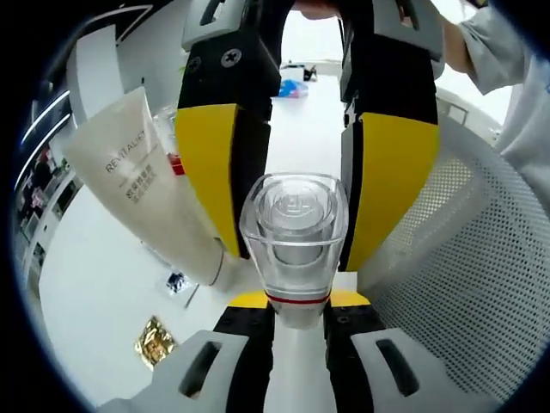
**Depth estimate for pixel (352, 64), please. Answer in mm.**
32 millimeters

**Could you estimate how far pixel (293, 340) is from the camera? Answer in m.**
0.137 meters

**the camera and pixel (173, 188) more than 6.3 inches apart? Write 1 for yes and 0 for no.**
0

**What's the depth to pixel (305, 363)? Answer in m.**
0.121 meters

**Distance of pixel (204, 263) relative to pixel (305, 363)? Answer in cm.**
12.4 centimeters

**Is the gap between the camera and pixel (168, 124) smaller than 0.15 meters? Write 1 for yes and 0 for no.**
1

